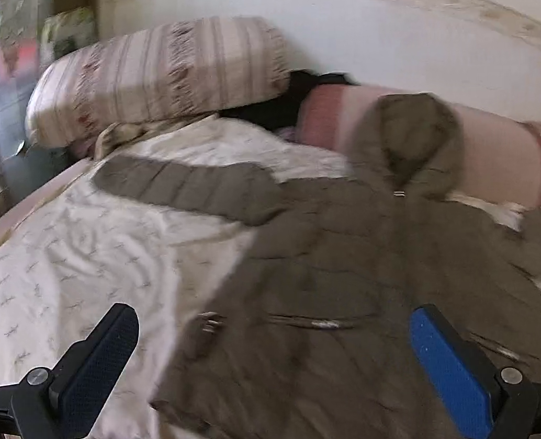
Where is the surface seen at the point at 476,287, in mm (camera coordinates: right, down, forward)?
(326, 110, 427)

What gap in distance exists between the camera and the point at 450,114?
0.683 metres

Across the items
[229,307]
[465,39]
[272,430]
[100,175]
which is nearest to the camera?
[272,430]

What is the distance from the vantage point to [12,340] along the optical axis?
29.3 centimetres

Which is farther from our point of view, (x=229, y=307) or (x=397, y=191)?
(x=397, y=191)

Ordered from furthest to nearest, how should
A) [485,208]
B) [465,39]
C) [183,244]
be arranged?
[465,39]
[485,208]
[183,244]

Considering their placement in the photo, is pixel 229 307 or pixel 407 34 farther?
pixel 407 34

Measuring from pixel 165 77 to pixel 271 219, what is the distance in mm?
504

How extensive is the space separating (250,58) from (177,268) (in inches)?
23.40

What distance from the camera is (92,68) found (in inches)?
30.55

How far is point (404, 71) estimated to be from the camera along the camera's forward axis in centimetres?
94.1

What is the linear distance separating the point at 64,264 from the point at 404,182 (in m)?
0.730

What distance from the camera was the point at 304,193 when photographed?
63.3 centimetres

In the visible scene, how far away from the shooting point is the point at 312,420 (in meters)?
0.247

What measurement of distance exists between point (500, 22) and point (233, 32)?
0.916 m

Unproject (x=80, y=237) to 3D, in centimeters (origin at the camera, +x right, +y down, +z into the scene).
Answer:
(-32.5, 3.1, 48.4)

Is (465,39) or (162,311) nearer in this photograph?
(162,311)

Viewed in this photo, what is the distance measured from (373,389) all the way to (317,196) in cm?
40.4

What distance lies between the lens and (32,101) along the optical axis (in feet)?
2.420

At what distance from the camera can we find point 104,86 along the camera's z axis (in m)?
0.746

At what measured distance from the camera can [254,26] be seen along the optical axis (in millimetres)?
833

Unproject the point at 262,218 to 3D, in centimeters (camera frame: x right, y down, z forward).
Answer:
(-1.3, -0.2, 55.7)

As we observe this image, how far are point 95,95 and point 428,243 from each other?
2.890 ft
